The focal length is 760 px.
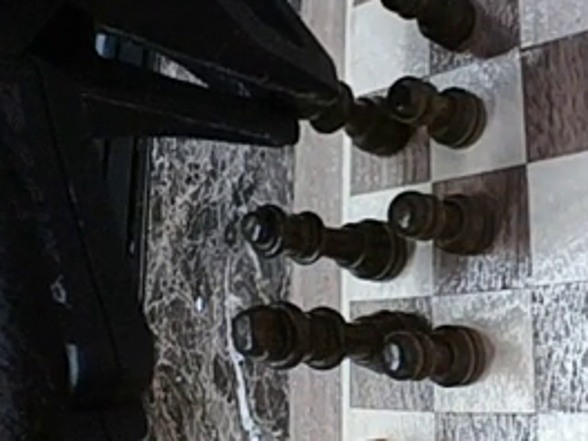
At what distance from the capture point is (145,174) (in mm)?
356

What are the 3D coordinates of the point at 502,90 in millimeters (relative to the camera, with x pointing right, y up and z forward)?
(53, 33, 189)

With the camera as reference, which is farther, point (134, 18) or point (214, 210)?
point (214, 210)

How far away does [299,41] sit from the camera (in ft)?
0.543

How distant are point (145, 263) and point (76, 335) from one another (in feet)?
0.883

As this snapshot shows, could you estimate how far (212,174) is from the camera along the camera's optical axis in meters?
0.317

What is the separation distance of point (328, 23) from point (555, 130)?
9.4 centimetres

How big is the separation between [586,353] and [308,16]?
0.478 feet

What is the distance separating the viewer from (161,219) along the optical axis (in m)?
0.340

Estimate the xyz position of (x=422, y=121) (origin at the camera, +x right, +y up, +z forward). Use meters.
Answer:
(0.031, 0.024, 0.181)

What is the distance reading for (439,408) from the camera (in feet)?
0.625

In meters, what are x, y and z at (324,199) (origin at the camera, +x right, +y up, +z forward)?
(0.009, 0.006, 0.231)

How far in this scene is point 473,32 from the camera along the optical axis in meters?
0.198

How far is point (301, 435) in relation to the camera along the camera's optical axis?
22.6 centimetres

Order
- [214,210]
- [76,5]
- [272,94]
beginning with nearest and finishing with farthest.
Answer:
[76,5] < [272,94] < [214,210]

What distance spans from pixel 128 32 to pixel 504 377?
117 millimetres

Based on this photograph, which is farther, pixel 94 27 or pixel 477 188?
pixel 477 188

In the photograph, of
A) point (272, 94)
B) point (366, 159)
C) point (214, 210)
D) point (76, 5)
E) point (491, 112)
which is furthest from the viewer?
point (214, 210)

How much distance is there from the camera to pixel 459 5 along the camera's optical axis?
0.196 m

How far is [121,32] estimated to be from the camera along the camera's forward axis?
13.0cm

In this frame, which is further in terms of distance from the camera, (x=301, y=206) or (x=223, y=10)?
(x=301, y=206)

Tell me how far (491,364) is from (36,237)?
0.132m

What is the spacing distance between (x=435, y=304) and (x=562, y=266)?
0.125ft
